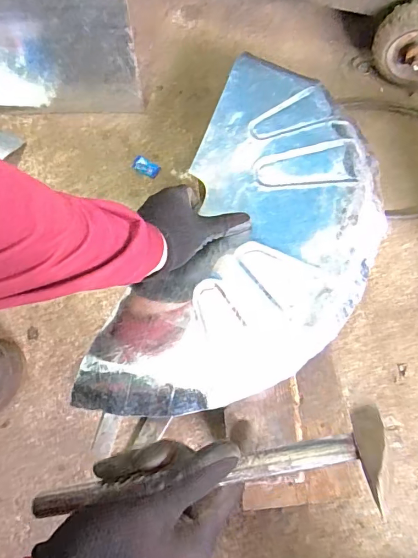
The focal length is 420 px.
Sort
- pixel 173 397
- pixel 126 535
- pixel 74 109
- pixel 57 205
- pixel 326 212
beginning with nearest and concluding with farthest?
pixel 126 535 < pixel 57 205 < pixel 173 397 < pixel 326 212 < pixel 74 109

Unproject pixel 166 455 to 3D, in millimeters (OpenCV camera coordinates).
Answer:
(-32, 132, 316)

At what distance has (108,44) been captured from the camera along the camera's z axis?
668 millimetres

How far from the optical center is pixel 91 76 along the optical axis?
0.712 metres

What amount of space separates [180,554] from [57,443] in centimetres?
37.1

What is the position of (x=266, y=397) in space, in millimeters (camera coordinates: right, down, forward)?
(65, 135, 480)

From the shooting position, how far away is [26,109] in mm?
786

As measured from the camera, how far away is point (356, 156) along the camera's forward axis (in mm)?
543

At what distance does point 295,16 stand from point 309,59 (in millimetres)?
76

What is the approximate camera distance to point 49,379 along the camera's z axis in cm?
61.9

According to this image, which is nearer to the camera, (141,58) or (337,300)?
(337,300)

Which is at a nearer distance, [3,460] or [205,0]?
[3,460]

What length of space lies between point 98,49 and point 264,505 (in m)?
0.712

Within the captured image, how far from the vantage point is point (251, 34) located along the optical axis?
0.795 m

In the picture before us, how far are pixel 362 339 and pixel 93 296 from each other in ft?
1.342

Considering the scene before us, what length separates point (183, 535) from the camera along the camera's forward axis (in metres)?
0.279

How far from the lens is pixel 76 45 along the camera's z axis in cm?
67.7

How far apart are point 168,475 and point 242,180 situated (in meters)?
0.387

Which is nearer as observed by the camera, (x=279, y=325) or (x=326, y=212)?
(x=279, y=325)

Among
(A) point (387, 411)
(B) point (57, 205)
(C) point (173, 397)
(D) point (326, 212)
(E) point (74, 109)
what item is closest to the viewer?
(B) point (57, 205)

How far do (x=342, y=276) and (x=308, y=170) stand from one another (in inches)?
6.13

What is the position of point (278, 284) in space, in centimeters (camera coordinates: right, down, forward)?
(7.9, 0.6, 48.1)

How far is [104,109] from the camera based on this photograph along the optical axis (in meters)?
0.757
